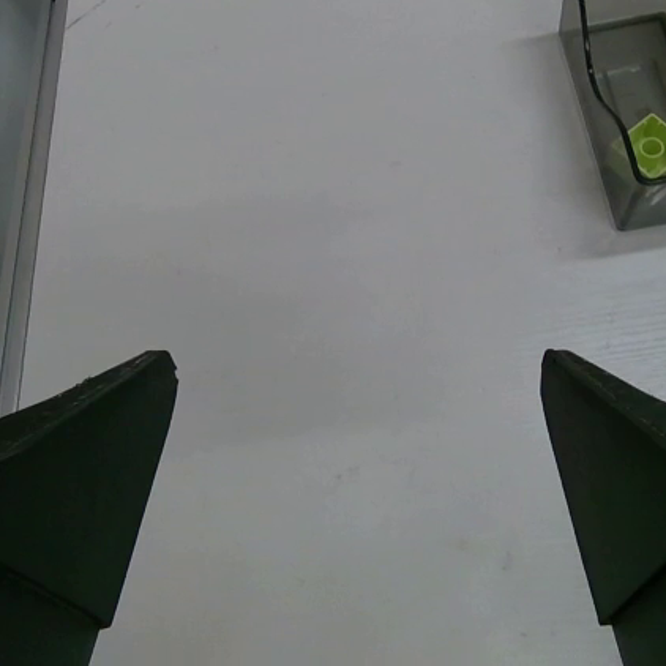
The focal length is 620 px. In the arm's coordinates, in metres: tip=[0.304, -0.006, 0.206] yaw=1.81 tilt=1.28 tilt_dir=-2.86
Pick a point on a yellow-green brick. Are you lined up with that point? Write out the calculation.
Yellow-green brick: at (657, 149)
Where the gripper would land if it went straight down: (423, 465)
Gap right in the picture ≈ 0.143 m
Gap up in the picture ≈ 0.168 m
Picture right, in the arm's axes = (cos(yaw), sin(yaw)) = (cos(1.81), sin(1.81)) = (-0.237, 0.972)
Picture up, in the arm's axes = (-sin(yaw), cos(yaw)) = (-0.972, -0.237)
Move = gap right · picture right + gap up · picture up = 0.143 · (-0.237, 0.972) + 0.168 · (-0.972, -0.237) = (-0.197, 0.099) m
New position = tip + move = (0.304, -0.006) + (-0.197, 0.099) = (0.107, 0.093) m
Distance to move = √((-0.197)² + 0.099²) = 0.220 m
Lined up (within 0.02 m)? 0.220 ≥ 0.02, so no
